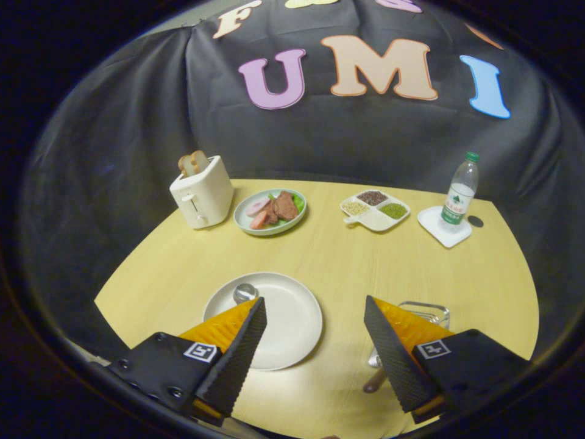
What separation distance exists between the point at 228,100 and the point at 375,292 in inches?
37.88

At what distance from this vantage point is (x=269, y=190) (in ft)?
2.16

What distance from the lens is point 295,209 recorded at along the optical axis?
1.796 ft

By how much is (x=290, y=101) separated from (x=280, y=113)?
0.07 m

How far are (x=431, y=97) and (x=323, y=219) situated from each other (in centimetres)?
57.9

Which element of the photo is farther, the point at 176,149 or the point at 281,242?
the point at 176,149

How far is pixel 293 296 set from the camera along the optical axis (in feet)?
1.10

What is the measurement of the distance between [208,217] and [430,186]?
75.7cm

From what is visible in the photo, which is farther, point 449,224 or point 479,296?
point 449,224

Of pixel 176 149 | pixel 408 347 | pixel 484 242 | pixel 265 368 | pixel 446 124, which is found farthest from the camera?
pixel 176 149

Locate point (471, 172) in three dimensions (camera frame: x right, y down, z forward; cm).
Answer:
(36.8, -12.1, 28.2)

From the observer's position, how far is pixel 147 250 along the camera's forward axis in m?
0.54

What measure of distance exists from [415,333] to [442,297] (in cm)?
30.0

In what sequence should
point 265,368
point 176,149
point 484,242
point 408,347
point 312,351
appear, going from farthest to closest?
point 176,149 > point 484,242 > point 312,351 > point 265,368 > point 408,347

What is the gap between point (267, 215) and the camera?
20.99 inches

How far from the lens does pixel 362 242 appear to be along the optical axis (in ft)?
1.41

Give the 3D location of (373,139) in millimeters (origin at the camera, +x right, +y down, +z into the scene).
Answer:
(269, -321, 595)

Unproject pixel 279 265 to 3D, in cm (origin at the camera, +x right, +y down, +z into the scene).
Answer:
(-3.0, 11.3, 42.1)

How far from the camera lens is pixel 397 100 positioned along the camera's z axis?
46.3cm

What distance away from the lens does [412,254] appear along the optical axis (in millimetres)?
370

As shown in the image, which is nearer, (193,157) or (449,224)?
(449,224)

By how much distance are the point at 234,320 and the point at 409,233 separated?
45.2 centimetres

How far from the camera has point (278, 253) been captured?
44.9cm
